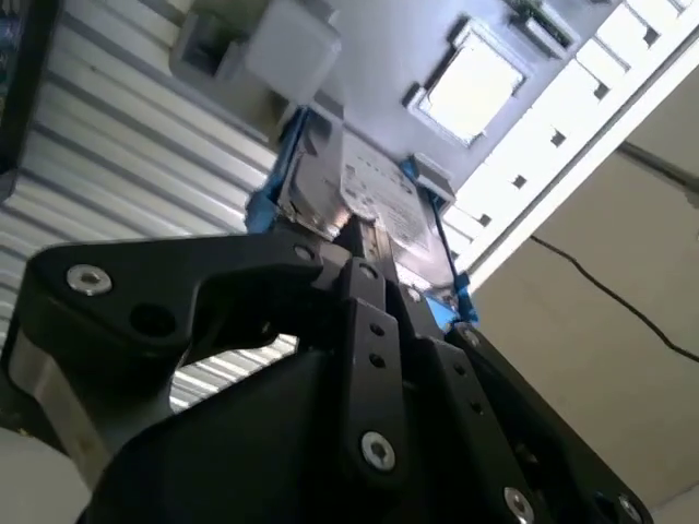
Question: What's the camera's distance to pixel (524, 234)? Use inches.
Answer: 13.7 inches

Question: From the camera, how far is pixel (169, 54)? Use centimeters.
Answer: 27.9 centimeters

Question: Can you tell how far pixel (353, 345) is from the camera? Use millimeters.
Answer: 85 millimeters

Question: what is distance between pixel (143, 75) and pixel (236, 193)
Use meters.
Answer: 0.099 meters

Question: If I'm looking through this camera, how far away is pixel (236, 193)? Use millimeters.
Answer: 330 millimeters

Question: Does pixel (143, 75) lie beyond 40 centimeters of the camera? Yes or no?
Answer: no

